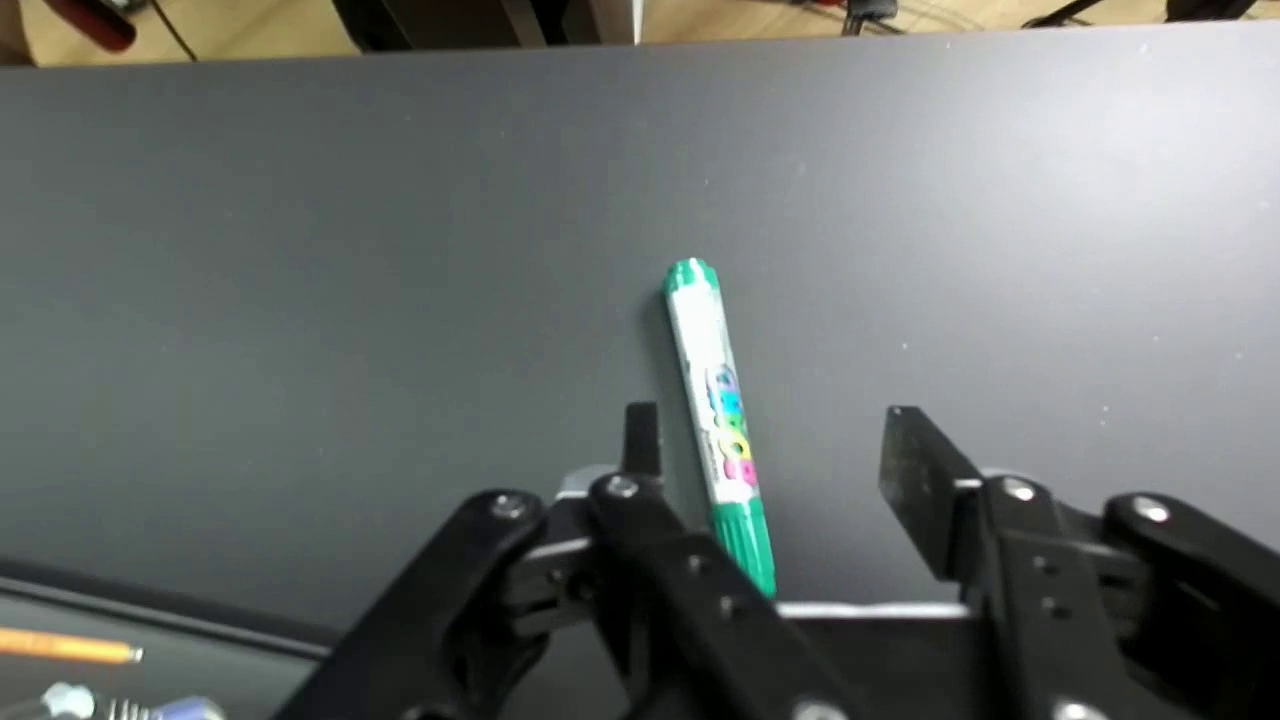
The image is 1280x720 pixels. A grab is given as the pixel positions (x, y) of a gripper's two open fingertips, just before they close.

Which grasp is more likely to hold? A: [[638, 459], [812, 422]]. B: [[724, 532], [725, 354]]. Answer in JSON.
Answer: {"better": "A", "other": "too_narrow"}

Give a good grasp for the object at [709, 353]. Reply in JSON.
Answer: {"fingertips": [[662, 423], [774, 399]]}

